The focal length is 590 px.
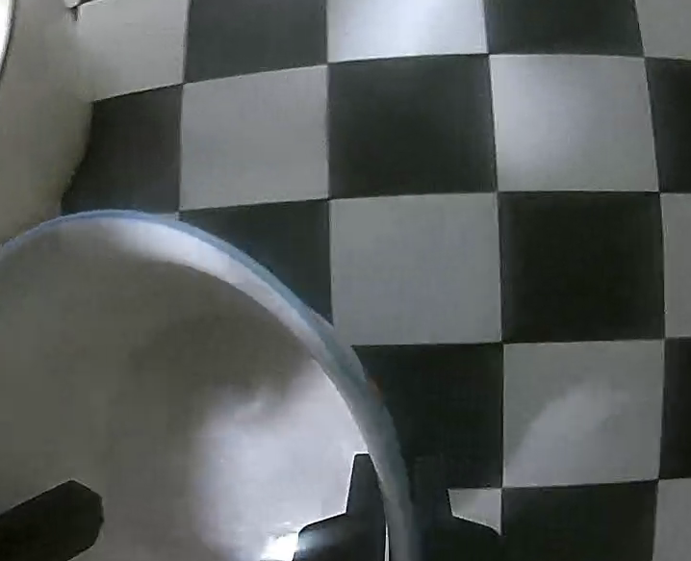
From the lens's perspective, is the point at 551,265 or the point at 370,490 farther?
the point at 551,265

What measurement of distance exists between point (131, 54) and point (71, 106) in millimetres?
26

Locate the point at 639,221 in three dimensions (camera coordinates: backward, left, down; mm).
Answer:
(-139, -75, -16)

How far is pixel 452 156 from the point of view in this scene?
0.488ft

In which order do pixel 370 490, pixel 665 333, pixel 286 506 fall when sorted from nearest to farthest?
pixel 370 490 < pixel 665 333 < pixel 286 506

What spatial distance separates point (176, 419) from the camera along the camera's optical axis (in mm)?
166

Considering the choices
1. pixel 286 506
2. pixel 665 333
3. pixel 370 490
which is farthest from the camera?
pixel 286 506

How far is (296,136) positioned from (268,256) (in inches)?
1.30

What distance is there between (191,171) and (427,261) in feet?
0.232

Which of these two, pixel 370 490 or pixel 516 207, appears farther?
pixel 516 207

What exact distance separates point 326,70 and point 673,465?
14.2 centimetres

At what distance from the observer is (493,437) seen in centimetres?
14.6

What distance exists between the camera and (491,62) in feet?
0.481

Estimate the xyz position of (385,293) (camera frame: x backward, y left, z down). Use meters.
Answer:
(-0.152, -0.010, 0.003)

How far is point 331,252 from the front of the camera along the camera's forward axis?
0.155 metres

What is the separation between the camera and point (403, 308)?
0.151 meters

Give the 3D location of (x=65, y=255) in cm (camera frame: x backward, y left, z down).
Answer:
(-12.9, 6.5, -0.7)

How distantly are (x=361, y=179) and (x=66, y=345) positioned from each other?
9.3 cm

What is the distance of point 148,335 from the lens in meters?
0.163

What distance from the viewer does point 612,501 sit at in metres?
0.139

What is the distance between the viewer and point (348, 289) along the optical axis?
6.06 inches

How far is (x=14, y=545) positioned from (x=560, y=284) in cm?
15.1
